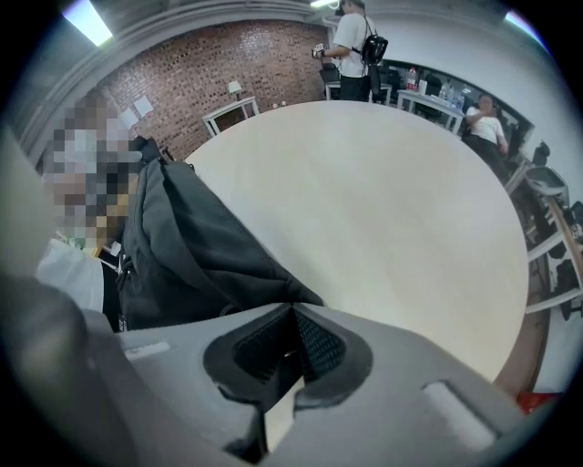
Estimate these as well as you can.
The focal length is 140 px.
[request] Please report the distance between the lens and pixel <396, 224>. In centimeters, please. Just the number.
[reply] 13
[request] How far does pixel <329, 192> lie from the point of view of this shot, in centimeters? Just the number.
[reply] 17
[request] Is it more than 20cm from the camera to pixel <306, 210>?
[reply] no
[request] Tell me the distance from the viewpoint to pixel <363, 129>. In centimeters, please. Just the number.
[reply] 27
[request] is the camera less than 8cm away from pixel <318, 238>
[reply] no
